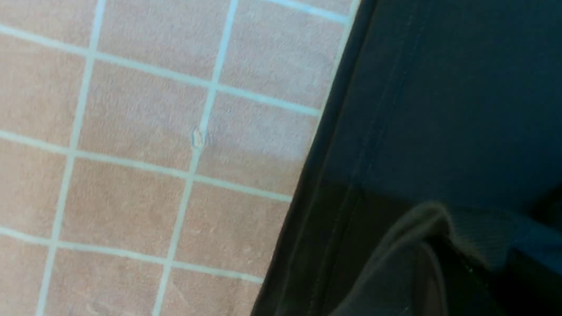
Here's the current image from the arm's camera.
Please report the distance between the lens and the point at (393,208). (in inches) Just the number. 8.4
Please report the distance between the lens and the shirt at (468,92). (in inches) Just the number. 8.1
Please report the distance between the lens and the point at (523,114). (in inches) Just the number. 8.3
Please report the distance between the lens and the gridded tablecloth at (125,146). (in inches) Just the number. 7.7
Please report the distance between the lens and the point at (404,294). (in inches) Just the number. 6.4
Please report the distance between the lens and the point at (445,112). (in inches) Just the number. 8.2
